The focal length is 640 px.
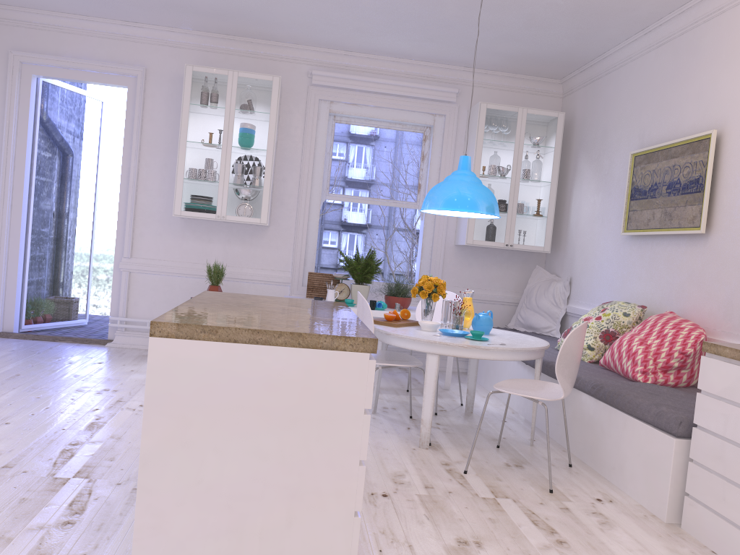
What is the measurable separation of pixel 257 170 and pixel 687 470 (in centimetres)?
407

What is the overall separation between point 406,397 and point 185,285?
2.41 m

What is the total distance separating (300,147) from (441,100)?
1.41 meters

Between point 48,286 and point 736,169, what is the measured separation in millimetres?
5952

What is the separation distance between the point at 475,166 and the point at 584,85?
4.09ft

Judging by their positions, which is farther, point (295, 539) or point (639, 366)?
point (639, 366)

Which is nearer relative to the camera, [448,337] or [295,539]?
[295,539]

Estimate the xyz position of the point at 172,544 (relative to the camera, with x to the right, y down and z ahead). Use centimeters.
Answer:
(-57, 77, 185)

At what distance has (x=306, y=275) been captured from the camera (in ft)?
20.2

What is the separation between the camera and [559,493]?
10.3 ft

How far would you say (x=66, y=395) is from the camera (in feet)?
13.4

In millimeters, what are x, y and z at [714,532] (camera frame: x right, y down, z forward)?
(1422, 1055, 2646)

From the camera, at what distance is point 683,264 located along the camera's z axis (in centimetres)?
415

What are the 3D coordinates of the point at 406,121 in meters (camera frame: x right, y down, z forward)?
(0.35, -1.50, 6.19)

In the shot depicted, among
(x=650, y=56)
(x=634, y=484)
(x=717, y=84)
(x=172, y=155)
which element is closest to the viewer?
(x=634, y=484)

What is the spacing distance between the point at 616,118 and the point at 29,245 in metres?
5.36

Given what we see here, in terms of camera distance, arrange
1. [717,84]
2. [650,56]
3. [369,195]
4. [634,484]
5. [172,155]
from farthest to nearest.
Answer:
[369,195] > [172,155] > [650,56] > [717,84] > [634,484]

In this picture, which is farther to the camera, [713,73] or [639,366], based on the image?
[713,73]

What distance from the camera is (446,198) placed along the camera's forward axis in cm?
425

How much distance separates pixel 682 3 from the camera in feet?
14.0

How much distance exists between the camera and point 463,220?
19.7 ft

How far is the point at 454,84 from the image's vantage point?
6.19 metres

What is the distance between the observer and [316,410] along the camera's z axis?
74.2 inches
